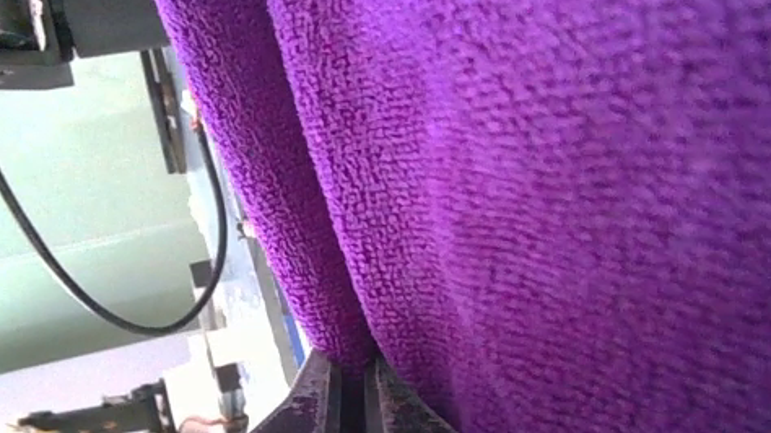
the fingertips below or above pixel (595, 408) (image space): Above.
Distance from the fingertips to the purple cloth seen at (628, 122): 89 millimeters.
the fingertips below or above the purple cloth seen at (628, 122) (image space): Below.
